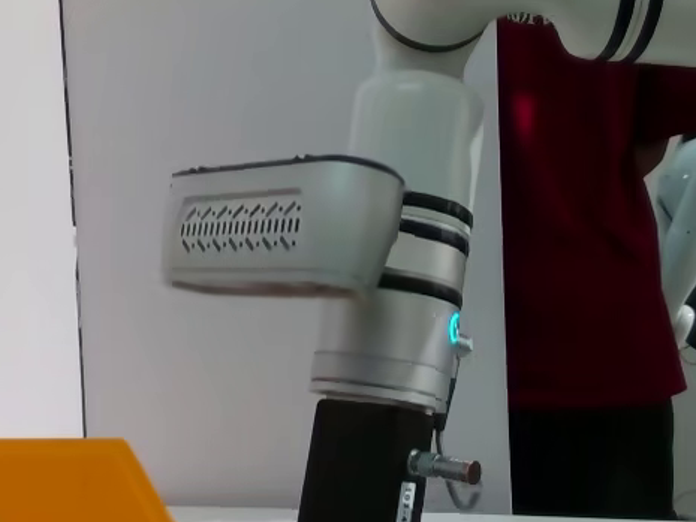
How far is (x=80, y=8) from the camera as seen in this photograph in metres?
0.860

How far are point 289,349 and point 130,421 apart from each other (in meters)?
0.167

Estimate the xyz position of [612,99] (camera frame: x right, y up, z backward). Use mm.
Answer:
(283, 173, -987)

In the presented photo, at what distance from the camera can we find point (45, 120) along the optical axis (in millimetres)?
823

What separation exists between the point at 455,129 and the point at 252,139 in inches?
17.06

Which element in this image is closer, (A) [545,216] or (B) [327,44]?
(B) [327,44]

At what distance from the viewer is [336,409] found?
0.396 m

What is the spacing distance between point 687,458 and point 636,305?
1.139m

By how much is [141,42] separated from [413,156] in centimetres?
50.5

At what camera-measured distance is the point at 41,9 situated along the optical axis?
82.7cm

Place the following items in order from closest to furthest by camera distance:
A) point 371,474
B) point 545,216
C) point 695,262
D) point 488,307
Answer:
point 371,474, point 488,307, point 545,216, point 695,262

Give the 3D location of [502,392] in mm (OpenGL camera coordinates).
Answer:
(137, -118, -808)

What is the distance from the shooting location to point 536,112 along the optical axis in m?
0.979

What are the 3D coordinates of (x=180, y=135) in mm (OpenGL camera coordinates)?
(-155, 116, -849)

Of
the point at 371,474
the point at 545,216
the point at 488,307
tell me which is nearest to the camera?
the point at 371,474

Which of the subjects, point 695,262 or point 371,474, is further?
point 695,262

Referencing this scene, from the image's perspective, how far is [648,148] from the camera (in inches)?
40.82

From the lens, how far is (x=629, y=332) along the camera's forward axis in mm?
1006

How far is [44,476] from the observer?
0.543 meters

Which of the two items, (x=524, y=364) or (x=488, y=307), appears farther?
(x=524, y=364)

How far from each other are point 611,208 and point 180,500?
21.49 inches

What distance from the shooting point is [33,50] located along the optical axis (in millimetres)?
812

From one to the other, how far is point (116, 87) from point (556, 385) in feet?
1.817
